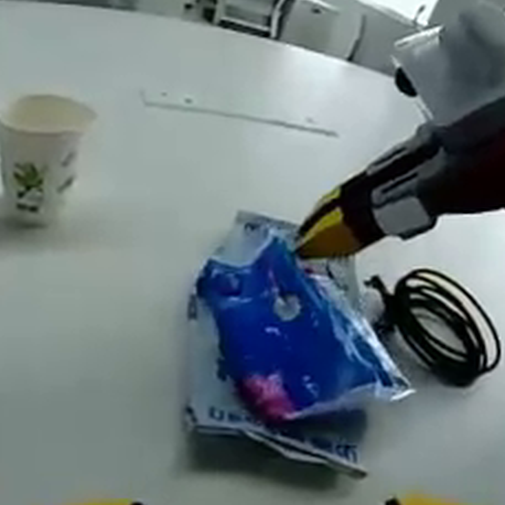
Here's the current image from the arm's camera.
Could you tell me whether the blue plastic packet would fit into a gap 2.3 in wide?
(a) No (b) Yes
(a)
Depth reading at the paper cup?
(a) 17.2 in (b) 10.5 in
(b)
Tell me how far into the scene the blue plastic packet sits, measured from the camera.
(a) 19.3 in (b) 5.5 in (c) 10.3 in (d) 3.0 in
(c)
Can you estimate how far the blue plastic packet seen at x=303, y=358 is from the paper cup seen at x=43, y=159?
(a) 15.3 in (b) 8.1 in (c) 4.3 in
(b)
